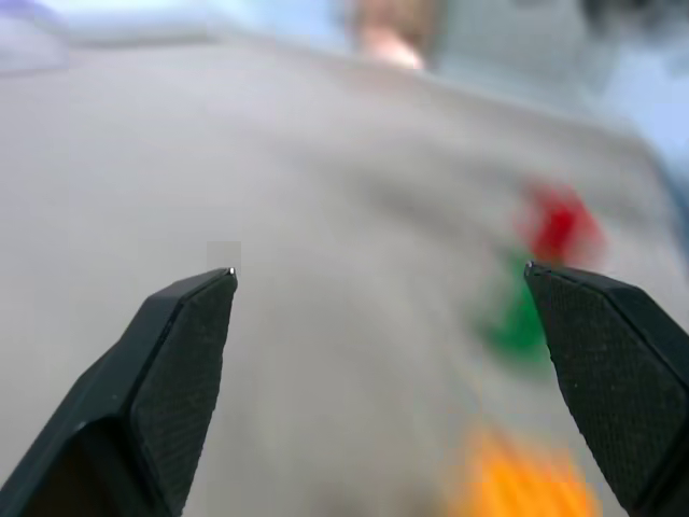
depth reading for the red cube seen at [559, 225] - 0.24 m.
depth reading for the point at [171, 319] - 0.07 m.
depth reading for the point at [116, 369] - 0.06 m.
depth reading for the point at [165, 301] - 0.08 m.
depth reading for the point at [429, 229] - 0.28 m.
depth reading for the point at [407, 64] - 0.72 m.
true distance the point at [171, 319] to the red cube seen at [559, 225] - 0.23 m.
straight-line distance the point at [407, 64] to the point at [165, 301] - 0.74 m.
